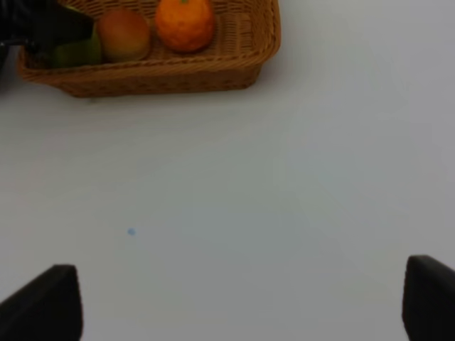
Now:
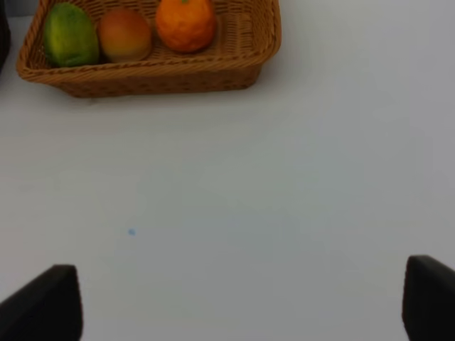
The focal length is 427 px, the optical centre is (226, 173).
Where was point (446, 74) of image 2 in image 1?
[446, 74]
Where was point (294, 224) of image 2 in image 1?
[294, 223]
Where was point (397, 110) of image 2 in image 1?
[397, 109]
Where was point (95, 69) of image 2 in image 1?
[95, 69]
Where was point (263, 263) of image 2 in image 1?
[263, 263]
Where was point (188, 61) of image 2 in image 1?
[187, 61]
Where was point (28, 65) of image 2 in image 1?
[27, 65]
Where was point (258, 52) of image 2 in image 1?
[258, 52]
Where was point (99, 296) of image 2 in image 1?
[99, 296]
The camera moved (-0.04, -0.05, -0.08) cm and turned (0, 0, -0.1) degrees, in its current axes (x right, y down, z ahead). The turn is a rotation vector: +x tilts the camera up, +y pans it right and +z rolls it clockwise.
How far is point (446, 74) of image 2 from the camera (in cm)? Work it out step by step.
In image 1: (446, 74)
Lens distortion: small
Without the rotation = (446, 74) rotated by (0, 0, 0.1) degrees = (446, 74)
Parallax in x = 446 − 446 = 0 px, too small to triangulate
Depth ≈ 50.2 cm
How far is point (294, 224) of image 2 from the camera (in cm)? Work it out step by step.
In image 1: (294, 223)
Lens distortion: small
Without the rotation = (294, 223) rotated by (0, 0, 0.1) degrees = (294, 223)
Parallax in y = 223 − 224 = -1 px, too small to triangulate
Depth ≈ 41.0 cm
